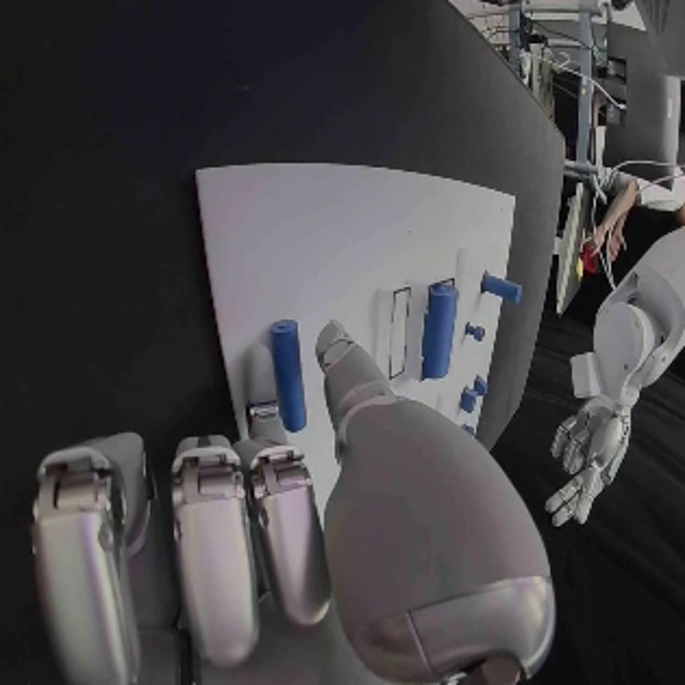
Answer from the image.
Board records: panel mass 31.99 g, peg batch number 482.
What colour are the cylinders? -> Blue
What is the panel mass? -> The panel mass is 31.99 g.
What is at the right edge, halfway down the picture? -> It is a white robot arm with a jointed, fingered hand.
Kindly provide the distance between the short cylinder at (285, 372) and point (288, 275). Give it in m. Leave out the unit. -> 0.041
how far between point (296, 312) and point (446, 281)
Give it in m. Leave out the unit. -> 0.131
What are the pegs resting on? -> A white board on a black surface
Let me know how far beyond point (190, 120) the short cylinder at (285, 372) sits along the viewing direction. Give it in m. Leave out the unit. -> 0.042
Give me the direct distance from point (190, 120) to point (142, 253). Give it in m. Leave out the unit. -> 0.048
